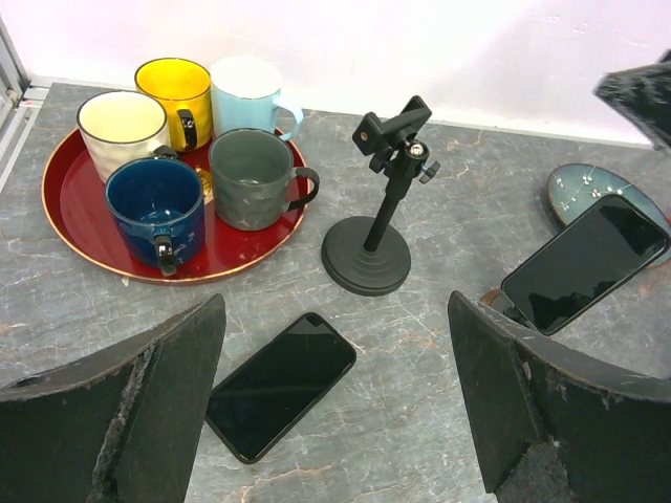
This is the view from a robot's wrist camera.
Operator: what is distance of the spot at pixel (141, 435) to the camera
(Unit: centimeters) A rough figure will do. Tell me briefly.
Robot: From where the picture was taken, the spot at pixel (141, 435) is about 9 cm away.
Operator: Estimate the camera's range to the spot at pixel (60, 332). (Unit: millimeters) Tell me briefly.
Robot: The distance from the camera to the spot at pixel (60, 332) is 385 mm.
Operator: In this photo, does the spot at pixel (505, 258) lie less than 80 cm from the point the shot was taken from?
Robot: Yes.
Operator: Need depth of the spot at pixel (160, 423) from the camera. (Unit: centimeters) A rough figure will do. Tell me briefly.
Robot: In this image, the depth of the spot at pixel (160, 423) is roughly 10 cm.
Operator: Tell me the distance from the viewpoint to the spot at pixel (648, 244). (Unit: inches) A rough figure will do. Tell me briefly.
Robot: Along the camera's viewing axis, the spot at pixel (648, 244) is 15 in out.
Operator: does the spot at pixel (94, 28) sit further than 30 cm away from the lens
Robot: Yes.
